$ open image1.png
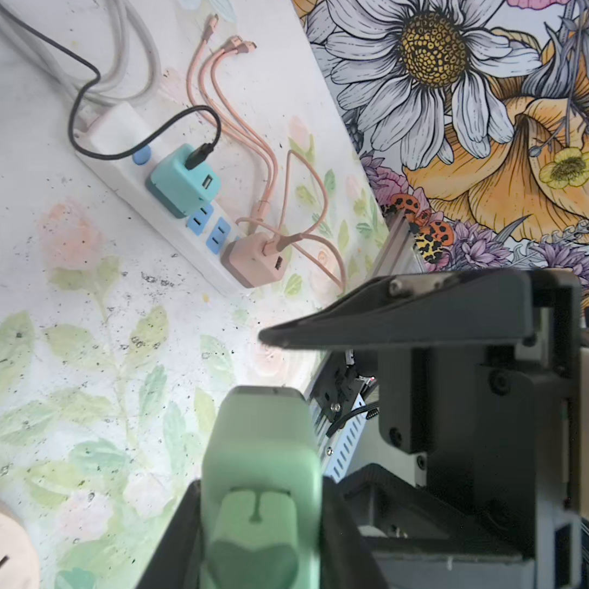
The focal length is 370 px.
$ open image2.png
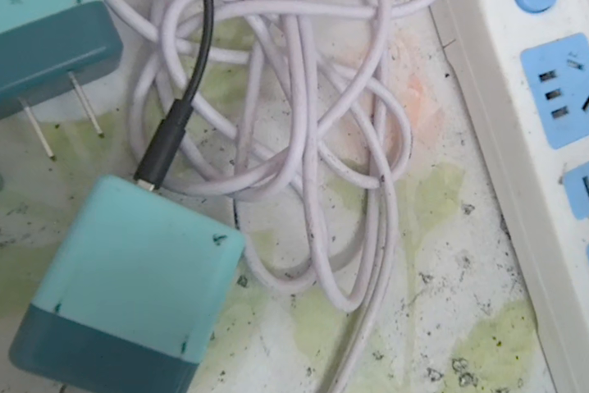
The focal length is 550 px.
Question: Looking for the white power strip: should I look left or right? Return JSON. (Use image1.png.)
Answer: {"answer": "left"}

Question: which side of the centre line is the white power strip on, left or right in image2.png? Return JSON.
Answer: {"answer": "right"}

